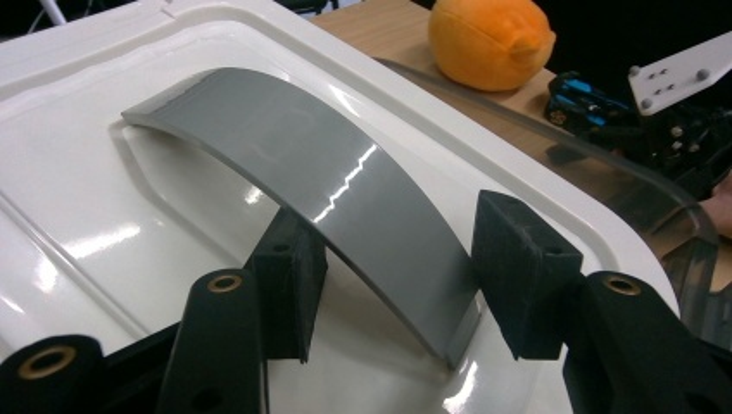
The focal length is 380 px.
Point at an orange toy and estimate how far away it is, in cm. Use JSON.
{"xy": [491, 35], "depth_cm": 39.7}
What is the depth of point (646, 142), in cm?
30.8
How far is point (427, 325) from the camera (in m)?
0.095
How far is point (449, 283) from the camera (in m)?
0.104
